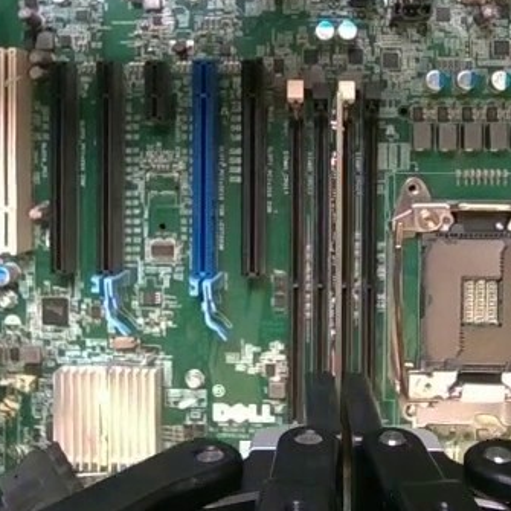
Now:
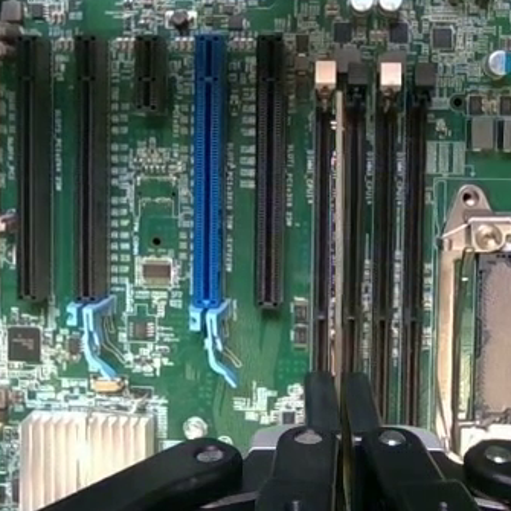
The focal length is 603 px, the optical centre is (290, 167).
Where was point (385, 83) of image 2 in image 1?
[343, 97]
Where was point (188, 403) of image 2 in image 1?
[189, 358]
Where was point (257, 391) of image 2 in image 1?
[244, 347]
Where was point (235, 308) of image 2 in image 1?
[226, 280]
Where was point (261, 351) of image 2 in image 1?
[247, 314]
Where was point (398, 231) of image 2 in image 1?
[357, 215]
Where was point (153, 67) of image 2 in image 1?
[159, 86]
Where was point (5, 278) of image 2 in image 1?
[39, 257]
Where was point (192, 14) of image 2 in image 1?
[190, 43]
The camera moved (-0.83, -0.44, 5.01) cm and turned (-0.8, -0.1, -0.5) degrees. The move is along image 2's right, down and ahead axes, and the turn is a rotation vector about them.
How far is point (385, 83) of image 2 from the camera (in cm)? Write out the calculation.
In image 1: (343, 97)
Lens distortion: small
Without the rotation = (343, 97) rotated by (0.8, 0.1, 0.5) degrees = (345, 89)
Shift in x = 345 - 385 = -40 px
Pixels from centre = 345 - 290 = 55 px
Depth = (focal length * move right - pixels from centre * move ahead) / shift = (603 * (-0.83) - 55 * 5.01) / (-40) = (-500.49 - 275.55) / (-40) = -776.04 / (-40) = 19.4 cm
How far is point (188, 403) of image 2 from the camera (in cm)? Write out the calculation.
In image 1: (189, 358)
Lens distortion: small
Without the rotation = (189, 358) rotated by (0.8, 0.1, 0.5) degrees = (189, 348)
Shift in y = 348 - 403 = -55 px
Pixels from centre = 348 - 167 = 181 px
Depth = (focal length * move down - pixels from centre * move ahead) / shift = (603 * (-0.44) - 181 * 5.01) / (-55) = (-265.32 - 906.81) / (-55) = -1172.13 / (-55) = 21.3 cm
